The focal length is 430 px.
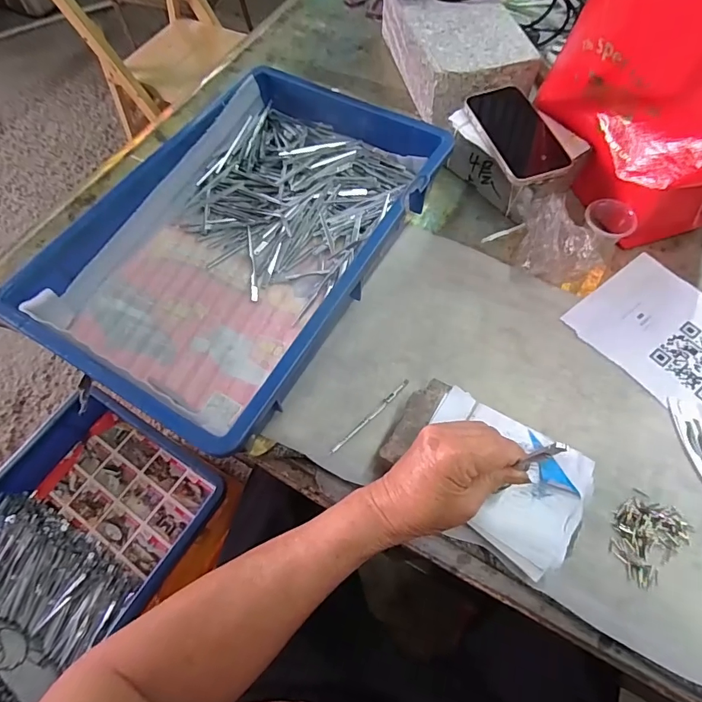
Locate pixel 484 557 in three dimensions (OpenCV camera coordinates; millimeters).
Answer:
(111, 171, 356)

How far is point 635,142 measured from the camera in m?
0.445

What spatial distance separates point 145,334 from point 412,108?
0.470m

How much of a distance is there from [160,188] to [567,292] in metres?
0.470

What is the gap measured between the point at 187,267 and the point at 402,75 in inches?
16.76

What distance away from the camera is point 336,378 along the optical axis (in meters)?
0.431

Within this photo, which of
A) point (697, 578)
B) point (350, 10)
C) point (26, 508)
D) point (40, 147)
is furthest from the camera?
point (40, 147)

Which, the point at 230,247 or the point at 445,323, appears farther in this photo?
the point at 230,247

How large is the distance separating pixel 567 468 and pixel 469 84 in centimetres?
46.2

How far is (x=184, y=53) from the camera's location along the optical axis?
3.458 feet

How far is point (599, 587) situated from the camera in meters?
0.348

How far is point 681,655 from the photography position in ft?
1.061

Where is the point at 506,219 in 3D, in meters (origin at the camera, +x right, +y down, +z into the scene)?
(0.190, -0.160, 0.524)

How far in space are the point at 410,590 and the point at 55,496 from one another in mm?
620

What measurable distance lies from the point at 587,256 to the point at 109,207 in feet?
1.701

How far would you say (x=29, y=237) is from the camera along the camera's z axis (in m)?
0.528

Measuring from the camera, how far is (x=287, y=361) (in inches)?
14.46

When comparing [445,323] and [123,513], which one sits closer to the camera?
[445,323]

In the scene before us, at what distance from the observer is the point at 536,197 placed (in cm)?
48.8

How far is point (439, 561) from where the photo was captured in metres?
0.379

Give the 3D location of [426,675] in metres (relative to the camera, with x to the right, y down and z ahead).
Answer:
(0.065, 0.281, 0.373)

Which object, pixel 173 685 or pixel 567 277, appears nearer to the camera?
pixel 173 685

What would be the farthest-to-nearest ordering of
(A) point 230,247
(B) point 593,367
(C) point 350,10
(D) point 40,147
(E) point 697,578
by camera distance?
(D) point 40,147
(C) point 350,10
(A) point 230,247
(B) point 593,367
(E) point 697,578
